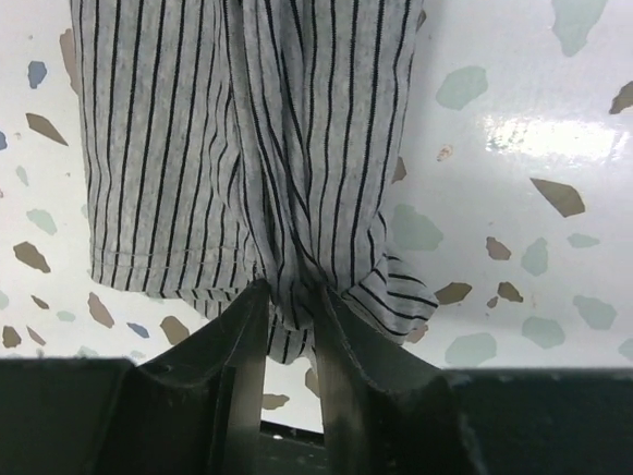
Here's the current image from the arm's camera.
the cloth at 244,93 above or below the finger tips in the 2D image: Above.
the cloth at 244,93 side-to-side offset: 0.5 inches to the left.
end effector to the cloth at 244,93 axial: 1.4 inches.
